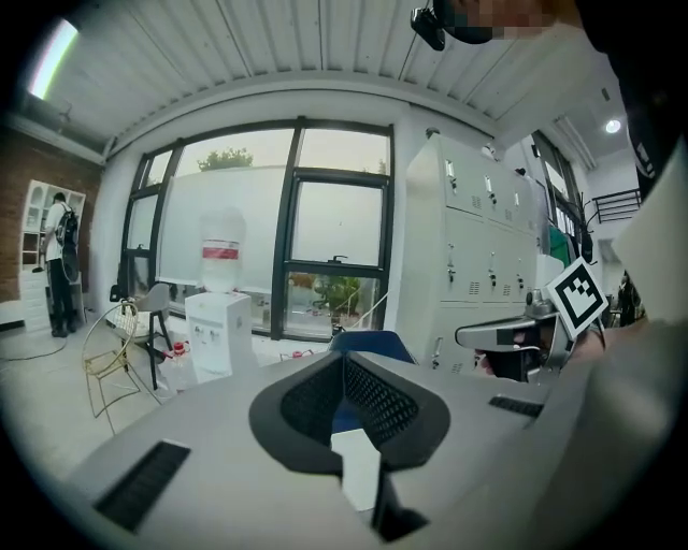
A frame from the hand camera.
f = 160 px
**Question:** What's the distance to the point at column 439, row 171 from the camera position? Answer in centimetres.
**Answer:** Its depth is about 71.5 cm.

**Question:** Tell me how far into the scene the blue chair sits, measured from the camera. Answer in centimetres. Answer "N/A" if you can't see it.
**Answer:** The camera is 66.9 cm from the blue chair.

